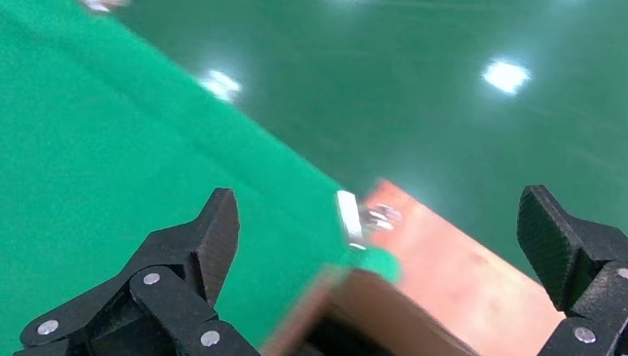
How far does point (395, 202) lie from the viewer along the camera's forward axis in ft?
1.787

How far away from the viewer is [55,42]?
61.9cm

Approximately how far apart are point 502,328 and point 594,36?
18.41 inches

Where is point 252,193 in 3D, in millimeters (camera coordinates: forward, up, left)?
(546, -18, 72)

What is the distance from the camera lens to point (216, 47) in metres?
0.622

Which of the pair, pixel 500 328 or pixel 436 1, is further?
pixel 436 1

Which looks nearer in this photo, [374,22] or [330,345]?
[330,345]

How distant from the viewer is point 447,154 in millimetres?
569

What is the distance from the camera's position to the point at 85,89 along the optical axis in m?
0.594

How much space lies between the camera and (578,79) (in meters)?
0.614

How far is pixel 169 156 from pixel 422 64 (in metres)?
0.358

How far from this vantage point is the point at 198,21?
638mm

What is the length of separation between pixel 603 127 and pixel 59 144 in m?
0.710

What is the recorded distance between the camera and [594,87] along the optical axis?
61.0 cm

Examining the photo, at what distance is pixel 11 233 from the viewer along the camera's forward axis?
52.4cm

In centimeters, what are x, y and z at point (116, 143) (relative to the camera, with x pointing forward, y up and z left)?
(56.7, 4.3, 24.0)

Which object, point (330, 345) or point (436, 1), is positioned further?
point (436, 1)

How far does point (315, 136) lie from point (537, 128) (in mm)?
301

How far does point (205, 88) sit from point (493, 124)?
38.5 cm

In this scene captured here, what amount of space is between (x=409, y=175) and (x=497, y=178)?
114 mm

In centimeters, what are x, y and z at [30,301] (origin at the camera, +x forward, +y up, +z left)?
(49.7, -13.0, 29.9)
